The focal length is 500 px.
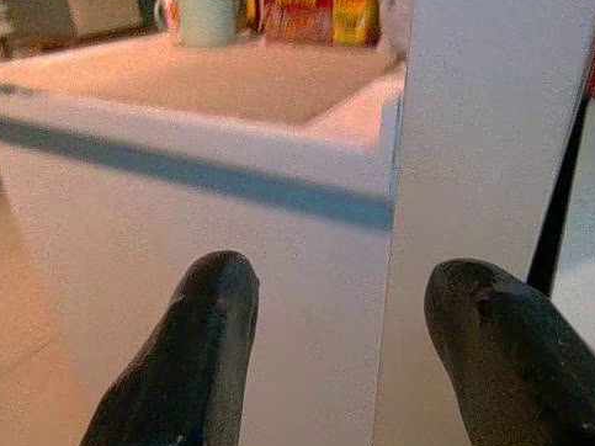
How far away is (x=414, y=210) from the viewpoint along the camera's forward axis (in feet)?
1.054

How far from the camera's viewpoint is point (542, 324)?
71mm

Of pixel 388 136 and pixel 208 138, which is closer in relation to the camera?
pixel 388 136

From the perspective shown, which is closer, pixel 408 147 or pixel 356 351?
pixel 408 147

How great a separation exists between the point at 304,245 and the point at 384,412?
16.3 cm

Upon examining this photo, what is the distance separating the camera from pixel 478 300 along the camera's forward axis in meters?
0.080

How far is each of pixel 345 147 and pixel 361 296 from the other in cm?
12.1

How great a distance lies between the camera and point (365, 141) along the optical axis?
32.2 cm

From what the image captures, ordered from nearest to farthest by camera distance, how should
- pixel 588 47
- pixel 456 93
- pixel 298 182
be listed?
pixel 588 47 → pixel 456 93 → pixel 298 182

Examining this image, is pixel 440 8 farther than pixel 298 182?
No

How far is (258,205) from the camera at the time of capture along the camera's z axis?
403mm

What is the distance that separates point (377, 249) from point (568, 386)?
0.961 feet

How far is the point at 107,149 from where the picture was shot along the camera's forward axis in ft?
1.575

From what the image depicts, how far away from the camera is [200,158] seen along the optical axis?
41.1 centimetres

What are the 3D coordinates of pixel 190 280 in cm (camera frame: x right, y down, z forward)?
(-1.9, 1.0, 8.7)

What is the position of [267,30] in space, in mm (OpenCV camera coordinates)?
(-43, -283, 745)

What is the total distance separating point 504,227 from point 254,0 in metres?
0.646

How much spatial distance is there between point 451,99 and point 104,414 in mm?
261

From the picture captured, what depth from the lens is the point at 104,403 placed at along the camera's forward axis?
6.3 centimetres

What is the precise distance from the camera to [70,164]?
1.742 feet

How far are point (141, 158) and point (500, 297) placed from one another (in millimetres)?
424

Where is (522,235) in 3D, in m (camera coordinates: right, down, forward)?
(0.133, 0.008, 0.291)

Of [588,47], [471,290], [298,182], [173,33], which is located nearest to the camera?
[471,290]
